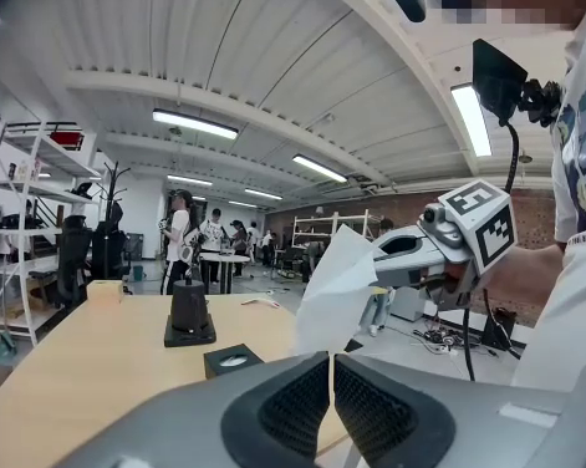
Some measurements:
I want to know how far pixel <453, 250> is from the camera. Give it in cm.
approx. 14.9 centimeters

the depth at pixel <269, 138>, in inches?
approx. 130.9 inches

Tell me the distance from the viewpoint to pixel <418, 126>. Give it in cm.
approx. 204.2 centimeters

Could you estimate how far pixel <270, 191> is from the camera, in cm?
approx. 565.0 centimeters

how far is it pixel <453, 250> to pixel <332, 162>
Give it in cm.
approx. 393.3 centimeters

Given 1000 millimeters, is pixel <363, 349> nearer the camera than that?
no

